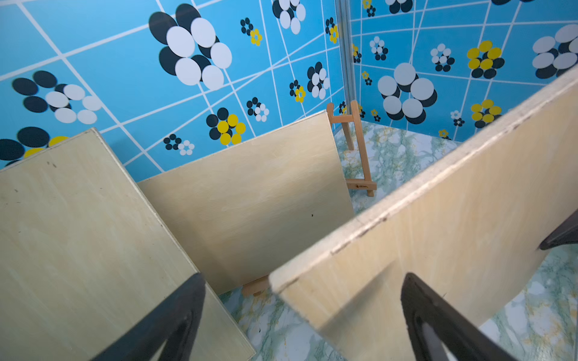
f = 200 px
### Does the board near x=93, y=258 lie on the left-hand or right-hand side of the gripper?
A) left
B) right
A) left

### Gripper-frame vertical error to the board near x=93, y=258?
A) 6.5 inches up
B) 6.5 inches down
B) 6.5 inches down

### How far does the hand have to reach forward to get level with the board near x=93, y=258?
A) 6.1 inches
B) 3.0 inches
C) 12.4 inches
A) 6.1 inches

